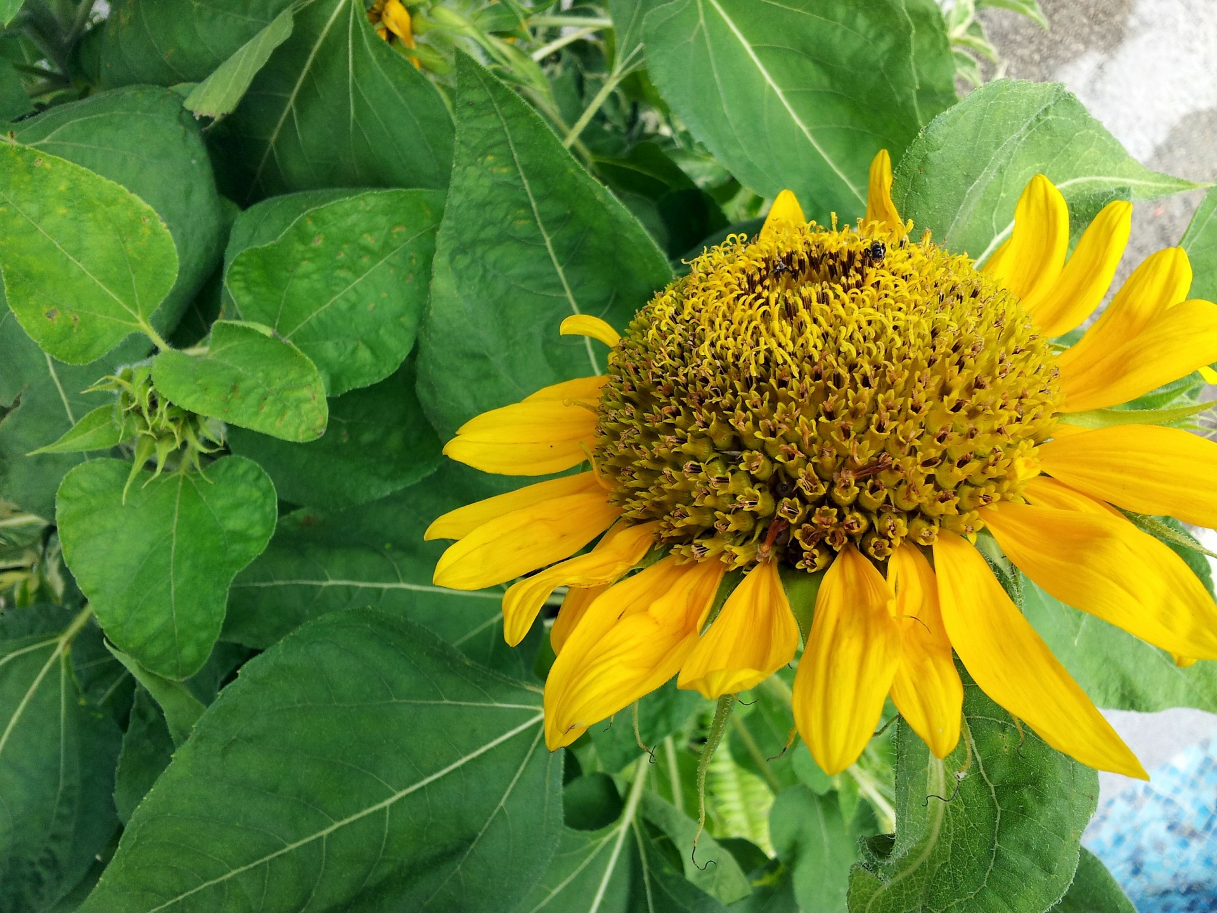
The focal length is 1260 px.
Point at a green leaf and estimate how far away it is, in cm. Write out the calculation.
Location: (521, 259)
Edges: (506, 402), (532, 110)
Span in the image = sqrt((532 - 506)^2 + (402 - 110)^2) = 293 px
True span ≈ 8.1 cm
Depth = focal length * true span / span in the image = 1260 * 8.1 / 293 = 34.8 cm
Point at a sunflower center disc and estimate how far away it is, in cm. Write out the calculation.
Location: (821, 399)
Edges: (599, 428), (1055, 370)
Span in the image = sqrt((1055 - 599)^2 + (428 - 370)^2) = 460 px
True span ≈ 10.5 cm
Depth = focal length * true span / span in the image = 1260 * 10.5 / 460 = 28.8 cm
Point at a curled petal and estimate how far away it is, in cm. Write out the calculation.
Location: (1019, 661)
Edges: (933, 544), (1141, 778)
Span in the image = sqrt((1141 - 933)^2 + (778 - 544)^2) = 313 px
True span ≈ 6.3 cm
Depth = focal length * true span / span in the image = 1260 * 6.3 / 313 = 25.4 cm
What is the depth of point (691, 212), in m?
0.441
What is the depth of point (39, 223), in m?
0.329
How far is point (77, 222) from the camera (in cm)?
33.3
